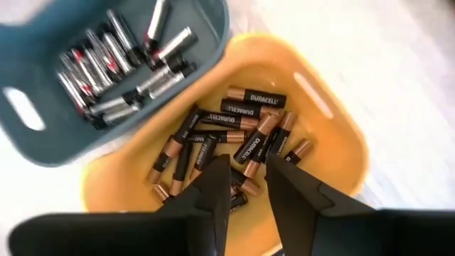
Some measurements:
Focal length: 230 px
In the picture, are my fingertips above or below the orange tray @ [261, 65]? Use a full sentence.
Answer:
The fingertips appear below the orange tray @ [261, 65] in the picture.
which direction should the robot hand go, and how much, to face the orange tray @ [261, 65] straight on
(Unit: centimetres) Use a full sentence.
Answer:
The end effector points straight at the orange tray after shifting 1 cm right and 4 cm up.
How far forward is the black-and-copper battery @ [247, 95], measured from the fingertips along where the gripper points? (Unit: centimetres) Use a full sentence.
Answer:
To be level with the black-and-copper battery @ [247, 95], the gripper must still advance 7 cm.
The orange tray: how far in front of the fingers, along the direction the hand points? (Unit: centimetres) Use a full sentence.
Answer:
The along-axis distance from the fingertips to the orange tray works out to 7 cm.
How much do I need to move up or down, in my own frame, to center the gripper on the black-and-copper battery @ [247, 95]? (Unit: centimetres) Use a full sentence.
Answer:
On the wrist cam picture, the black-and-copper battery @ [247, 95] is away from where the fingers aim, vertically, by 2 cm up.
